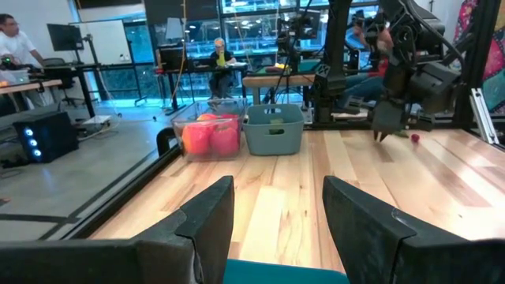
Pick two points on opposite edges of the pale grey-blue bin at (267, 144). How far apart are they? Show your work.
True span ~ 13.0 cm
Edges: (244, 129), (302, 129)
Span in pixels = 302 - 244 = 58 px
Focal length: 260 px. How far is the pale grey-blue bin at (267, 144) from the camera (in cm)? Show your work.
Distance = focal length * true span / span in pixels = 260 * 13.0 / 58 = 58.3 cm
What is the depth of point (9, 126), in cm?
287.1
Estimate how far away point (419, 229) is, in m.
0.06
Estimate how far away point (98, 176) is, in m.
2.49
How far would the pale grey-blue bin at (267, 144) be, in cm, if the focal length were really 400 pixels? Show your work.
Distance = focal length * true span / span in pixels = 400 * 13.0 / 58 = 89.7 cm
